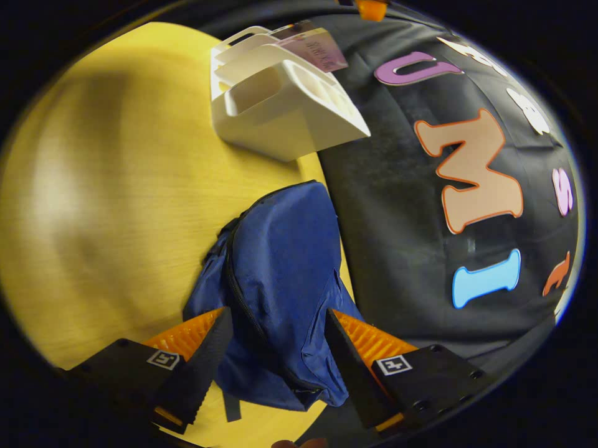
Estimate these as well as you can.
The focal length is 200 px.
In the real scene, the surface at 393,108 and the surface at 146,205 are separated by 0.611 m, point to point.
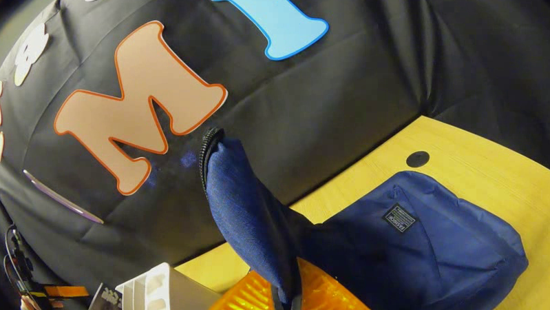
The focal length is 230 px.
In the real scene, the surface at 226,197 and the schoolbag at 420,251 are separated by 0.225 m, point to point.
